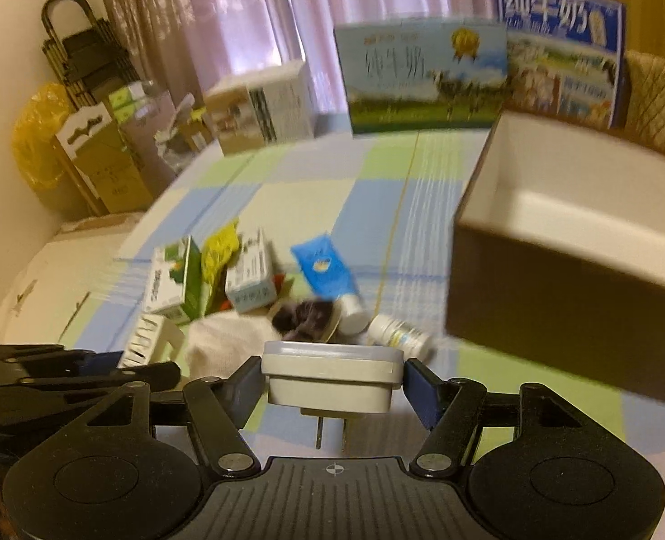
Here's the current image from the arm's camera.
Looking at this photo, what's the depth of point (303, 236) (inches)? approximately 15.8 inches
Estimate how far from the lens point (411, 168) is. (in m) approximately 0.466 meters
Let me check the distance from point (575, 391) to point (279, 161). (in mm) approximately 530 millimeters
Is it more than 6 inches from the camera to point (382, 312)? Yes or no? yes
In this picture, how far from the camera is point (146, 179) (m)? approximately 1.087 meters
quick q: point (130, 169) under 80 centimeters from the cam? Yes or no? no
